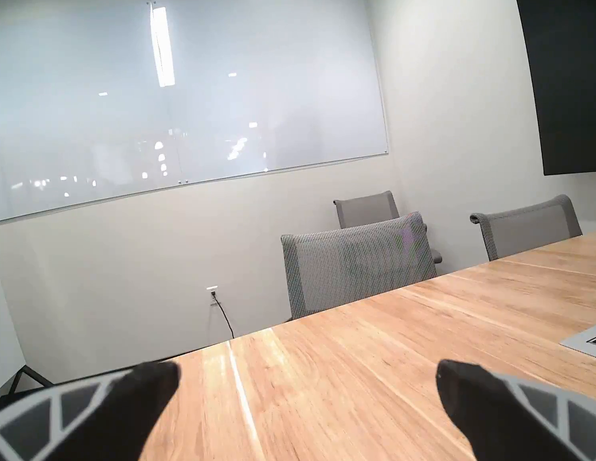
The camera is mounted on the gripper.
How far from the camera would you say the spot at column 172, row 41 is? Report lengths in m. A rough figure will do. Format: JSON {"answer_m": 2.5}
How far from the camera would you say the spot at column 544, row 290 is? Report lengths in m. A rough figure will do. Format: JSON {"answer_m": 0.8}
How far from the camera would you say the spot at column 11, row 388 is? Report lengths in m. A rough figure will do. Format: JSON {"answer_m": 2.1}
